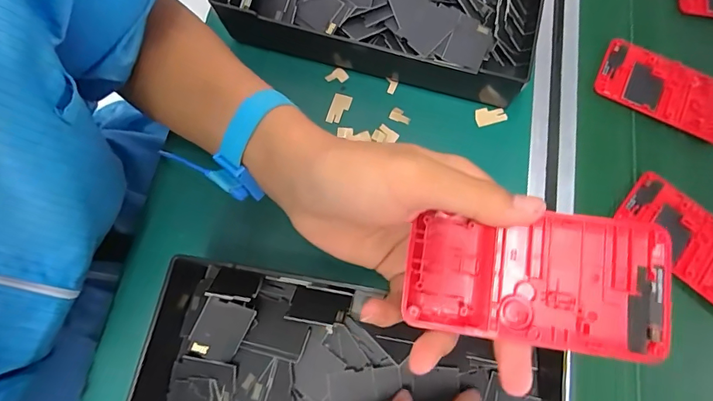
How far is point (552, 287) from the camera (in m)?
0.197
